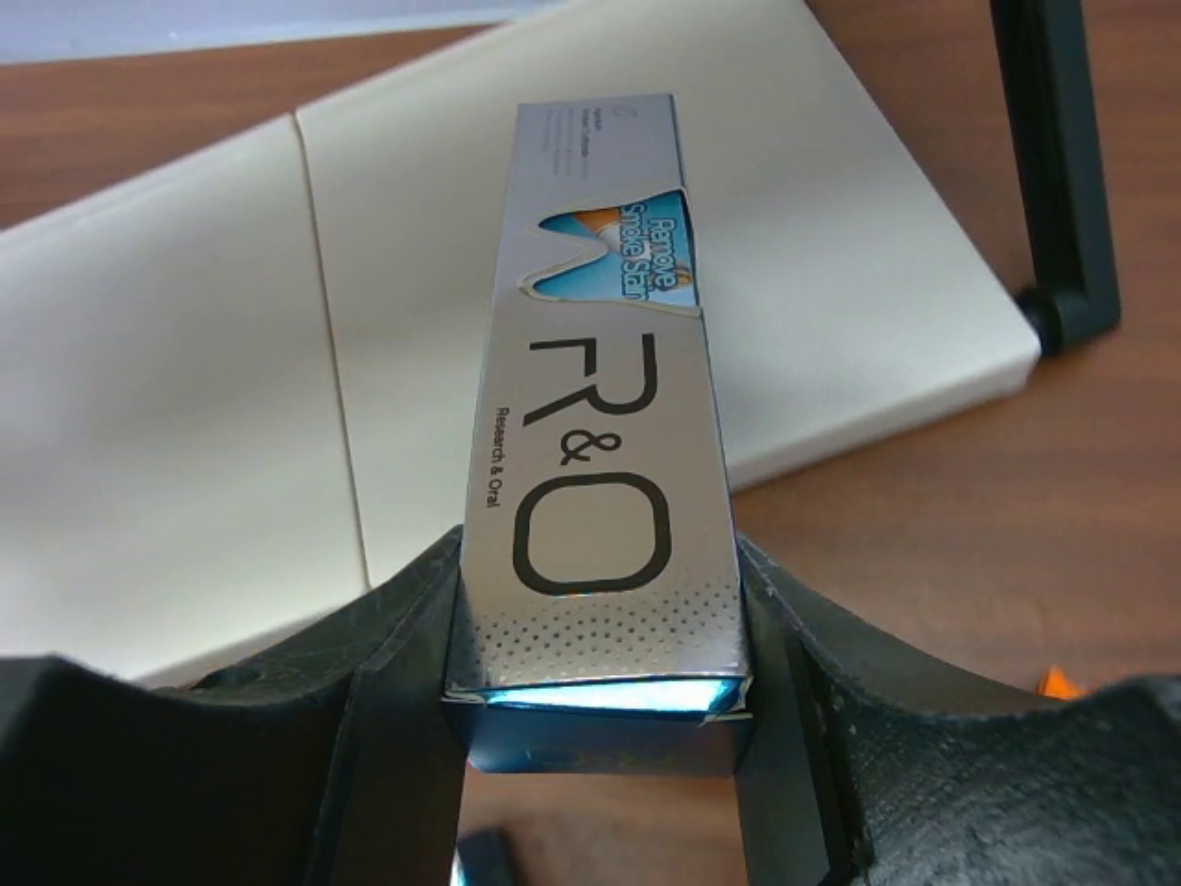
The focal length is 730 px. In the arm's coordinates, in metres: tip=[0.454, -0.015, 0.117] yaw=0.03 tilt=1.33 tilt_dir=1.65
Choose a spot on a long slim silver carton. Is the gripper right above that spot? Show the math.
Long slim silver carton: pixel (600, 659)
Where the gripper would land: (598, 541)
Error right in the image: about 0.008 m
Error up in the image: about -0.029 m
Image right, in the arm's axes = (cos(yaw), sin(yaw)) = (cos(0.03), sin(0.03)) = (1.000, 0.030)
Image up, in the arm's axes = (-sin(yaw), cos(yaw)) = (-0.030, 1.000)
Move = error right * image right + error up * image up = 0.008 * (1.000, 0.030) + (-0.029) * (-0.030, 1.000) = (0.009, -0.029) m
Target = tip + move = (0.454, -0.015) + (0.009, -0.029) = (0.463, -0.044) m
Length of the move = sqrt(0.009^2 + (-0.029)^2) = 0.030 m
Lined up (within 0.02 m)? 0.030 >= 0.02, so no
